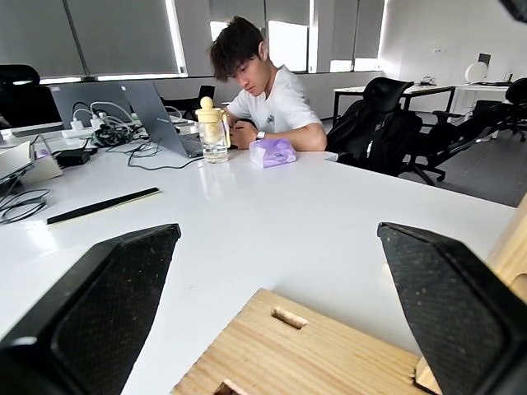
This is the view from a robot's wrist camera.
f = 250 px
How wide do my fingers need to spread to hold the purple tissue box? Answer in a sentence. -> A gripper closing on the purple tissue box needs an opening of about 8.1 cm.
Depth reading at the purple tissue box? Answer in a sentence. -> The purple tissue box has a depth from the camera of 72.8 cm.
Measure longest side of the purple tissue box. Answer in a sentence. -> The maximum extent of the purple tissue box is roughly 13.1 cm.
